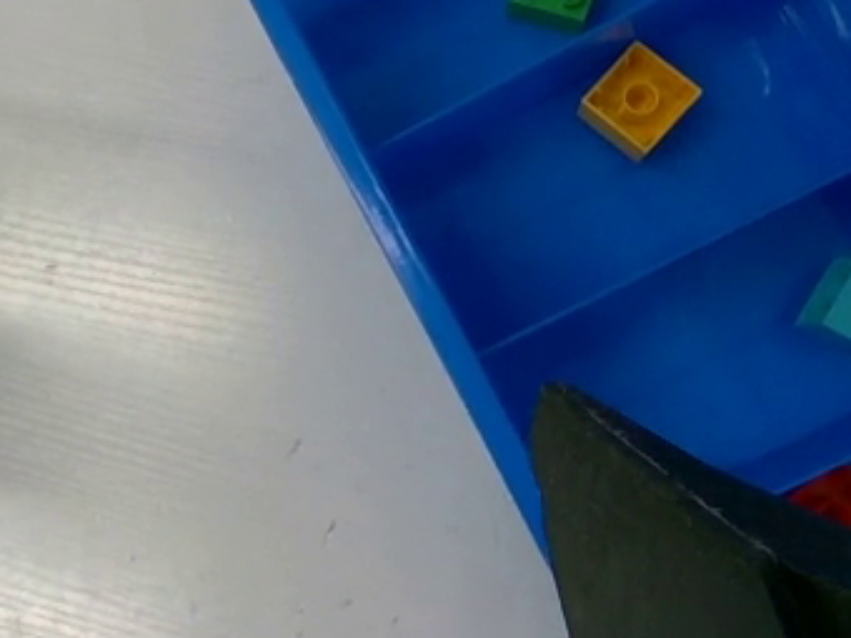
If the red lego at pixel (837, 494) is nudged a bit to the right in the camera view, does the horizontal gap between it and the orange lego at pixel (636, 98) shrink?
no
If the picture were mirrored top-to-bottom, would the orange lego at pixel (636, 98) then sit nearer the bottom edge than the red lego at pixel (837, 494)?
yes
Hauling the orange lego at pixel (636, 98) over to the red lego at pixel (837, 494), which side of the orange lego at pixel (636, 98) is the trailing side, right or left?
left
